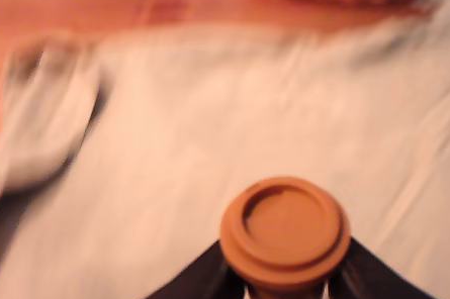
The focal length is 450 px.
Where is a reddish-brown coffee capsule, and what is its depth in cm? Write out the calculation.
Location: (285, 238)
Edges: (224, 217), (329, 272)
Apparent size = √((329 − 224)² + (272 − 217)²) = 119 px
Actual size ≈ 2.7 cm
Distance from the camera = focal length × actual size ÷ apparent size = 450 × 2.7 ÷ 119 = 10.2 cm
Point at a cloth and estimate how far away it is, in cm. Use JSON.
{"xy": [440, 124], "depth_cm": 30.7}
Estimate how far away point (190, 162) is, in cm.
24.7
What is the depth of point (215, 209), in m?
0.221
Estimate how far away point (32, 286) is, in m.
0.178
